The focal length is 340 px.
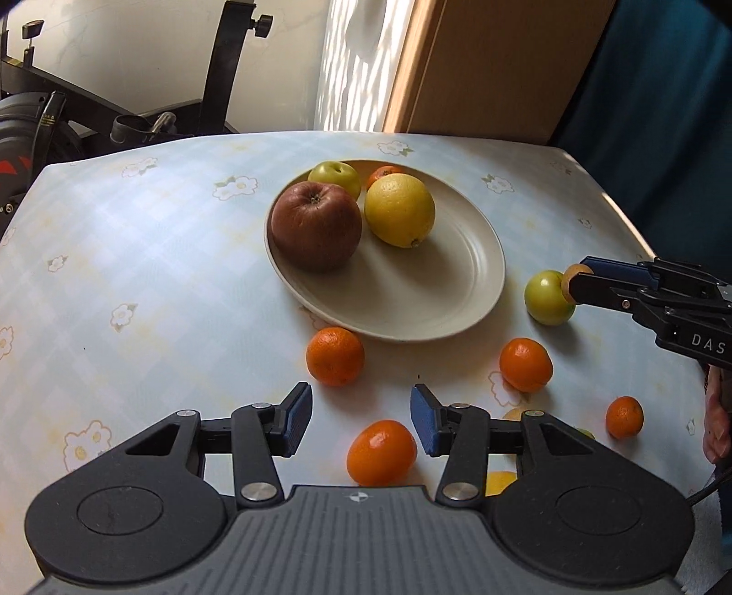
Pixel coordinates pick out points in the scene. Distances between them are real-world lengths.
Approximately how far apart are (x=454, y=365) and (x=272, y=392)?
128mm

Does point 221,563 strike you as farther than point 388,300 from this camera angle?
No

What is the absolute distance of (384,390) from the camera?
221 mm

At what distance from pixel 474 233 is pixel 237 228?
0.21m

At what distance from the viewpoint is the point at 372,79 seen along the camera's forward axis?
0.54 meters

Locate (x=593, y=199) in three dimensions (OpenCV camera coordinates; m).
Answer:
(0.373, -0.178, 0.444)

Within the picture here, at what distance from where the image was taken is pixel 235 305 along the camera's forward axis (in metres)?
0.23

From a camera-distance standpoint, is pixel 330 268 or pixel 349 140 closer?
pixel 330 268

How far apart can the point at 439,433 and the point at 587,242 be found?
393 millimetres

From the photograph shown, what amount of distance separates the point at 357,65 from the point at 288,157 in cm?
42.5

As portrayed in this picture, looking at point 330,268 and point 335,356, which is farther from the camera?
point 330,268

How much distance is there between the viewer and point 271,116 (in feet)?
3.08

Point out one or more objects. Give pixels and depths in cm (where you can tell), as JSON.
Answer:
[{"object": "tangerine", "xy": [383, 172]}, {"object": "large yellow citrus", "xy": [399, 209], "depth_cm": 24.3}, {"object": "yellow fruit", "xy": [501, 483]}, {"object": "beige plate", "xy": [412, 293], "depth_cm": 26.3}, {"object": "red apple", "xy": [316, 227], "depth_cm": 21.6}, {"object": "green apple", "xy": [334, 176]}]

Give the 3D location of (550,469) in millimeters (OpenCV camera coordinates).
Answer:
(41, 36, 61)

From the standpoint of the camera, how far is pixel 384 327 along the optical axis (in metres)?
0.24

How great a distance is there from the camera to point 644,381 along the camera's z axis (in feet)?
0.87

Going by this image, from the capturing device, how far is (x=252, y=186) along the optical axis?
0.31 meters

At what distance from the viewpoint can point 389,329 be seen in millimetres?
238
